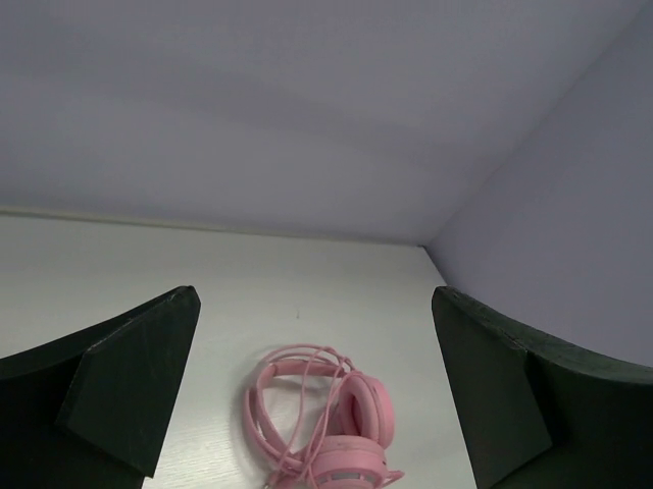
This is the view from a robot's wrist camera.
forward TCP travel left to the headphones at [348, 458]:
0.020 meters.
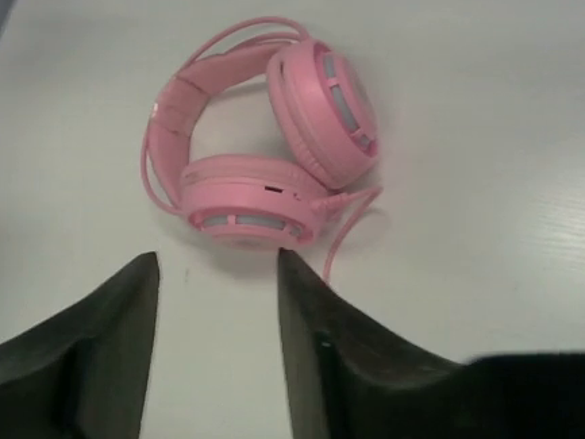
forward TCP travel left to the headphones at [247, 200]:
0.129 meters.
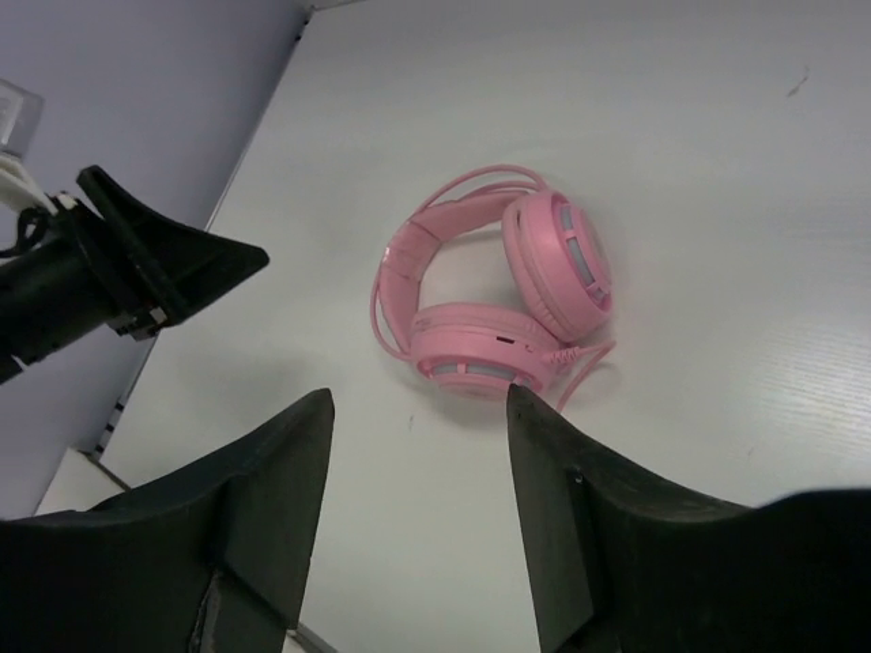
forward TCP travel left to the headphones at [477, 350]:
0.122 meters.
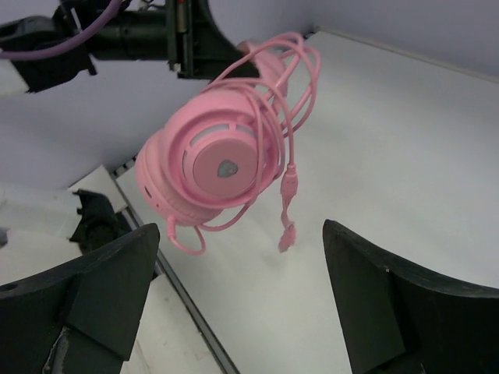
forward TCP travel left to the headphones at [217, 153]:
0.084 meters.
